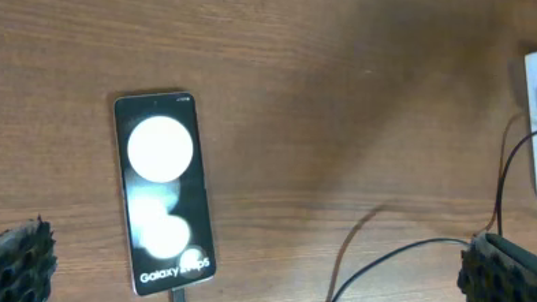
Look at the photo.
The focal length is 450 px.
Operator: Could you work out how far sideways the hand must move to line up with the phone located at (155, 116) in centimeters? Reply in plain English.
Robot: In the left-right direction, the phone is displaced from the claw by 9.8 cm to the left.
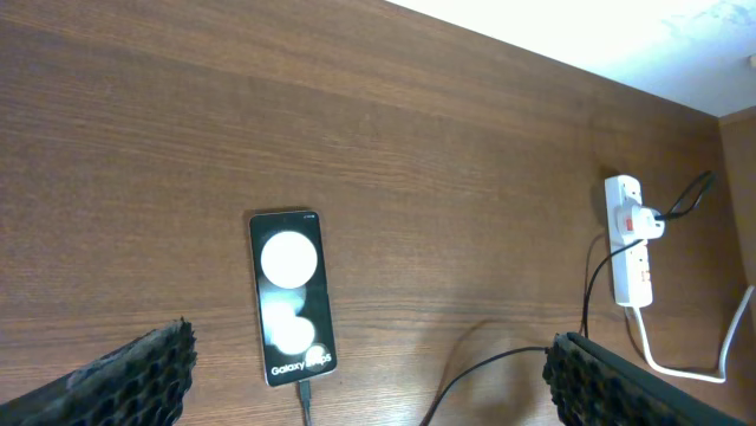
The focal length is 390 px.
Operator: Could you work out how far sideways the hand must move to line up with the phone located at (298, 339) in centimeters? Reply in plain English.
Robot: In the left-right direction, the phone is displaced from the claw by 7.9 cm to the left.
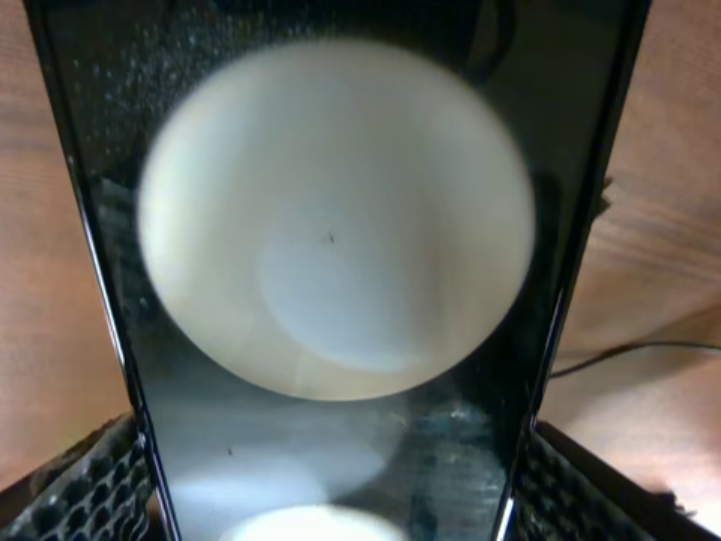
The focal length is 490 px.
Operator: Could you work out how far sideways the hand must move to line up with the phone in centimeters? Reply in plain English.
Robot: In the left-right direction, the phone is displaced from the claw by 1.1 cm to the right.
